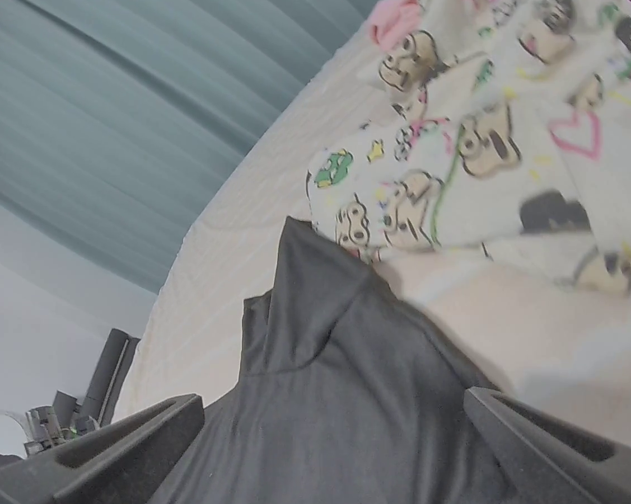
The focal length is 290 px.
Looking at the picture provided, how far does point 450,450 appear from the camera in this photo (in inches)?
4.04

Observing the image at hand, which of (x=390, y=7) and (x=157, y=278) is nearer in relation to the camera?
(x=390, y=7)

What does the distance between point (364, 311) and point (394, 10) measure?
10.06 inches

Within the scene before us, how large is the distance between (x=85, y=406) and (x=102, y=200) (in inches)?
57.43

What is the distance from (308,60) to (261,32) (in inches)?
9.72

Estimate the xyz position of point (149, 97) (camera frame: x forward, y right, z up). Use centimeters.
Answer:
(127.3, -86.0, 79.3)

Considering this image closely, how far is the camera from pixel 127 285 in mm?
2313

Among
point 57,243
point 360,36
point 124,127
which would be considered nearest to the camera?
point 360,36

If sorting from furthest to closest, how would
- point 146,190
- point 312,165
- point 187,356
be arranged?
point 146,190
point 187,356
point 312,165

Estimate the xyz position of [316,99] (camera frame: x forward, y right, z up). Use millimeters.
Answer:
(695, 0, 393)

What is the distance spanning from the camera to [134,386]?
2.425 ft

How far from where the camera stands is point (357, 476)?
5.21 inches

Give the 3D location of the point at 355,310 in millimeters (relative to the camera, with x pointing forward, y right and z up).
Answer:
(171, 24, -35)

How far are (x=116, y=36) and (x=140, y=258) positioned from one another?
161.5cm

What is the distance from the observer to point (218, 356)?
1.201 feet

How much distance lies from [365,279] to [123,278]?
276.6 centimetres

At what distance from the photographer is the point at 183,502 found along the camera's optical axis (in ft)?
0.806

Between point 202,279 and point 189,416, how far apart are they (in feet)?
2.016

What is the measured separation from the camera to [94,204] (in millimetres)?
1738

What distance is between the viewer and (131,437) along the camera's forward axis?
0.058m

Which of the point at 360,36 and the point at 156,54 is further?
the point at 156,54

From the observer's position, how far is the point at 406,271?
0.620 feet

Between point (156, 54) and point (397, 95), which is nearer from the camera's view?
point (397, 95)
